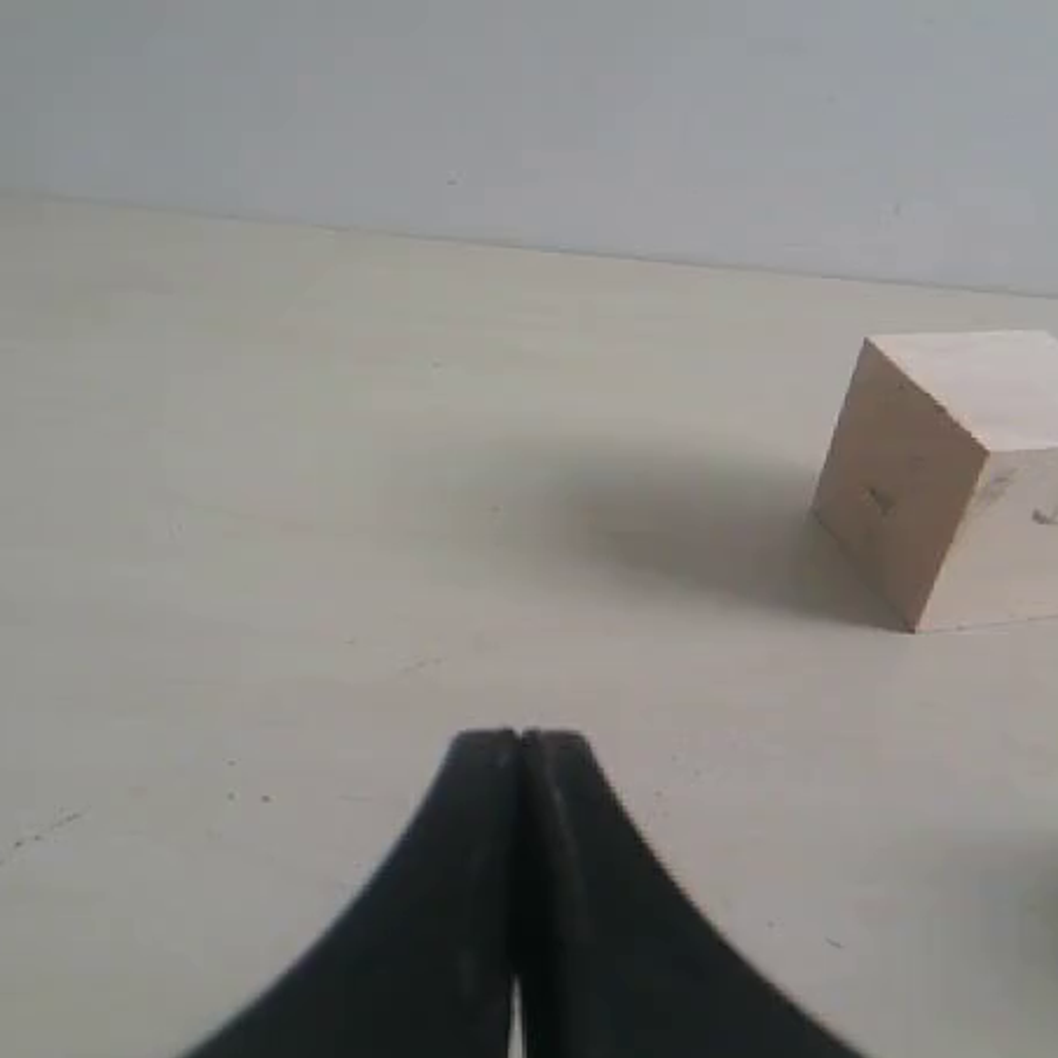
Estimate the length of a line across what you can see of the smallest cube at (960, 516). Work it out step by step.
Actual span ≈ 12.6 cm
Endpoints: (908, 624), (1050, 336)
Span in the image = √((1050 − 908)² + (624 − 336)²) = 321 px
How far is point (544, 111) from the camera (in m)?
0.619
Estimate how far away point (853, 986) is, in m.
0.298
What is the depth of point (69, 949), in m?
0.284
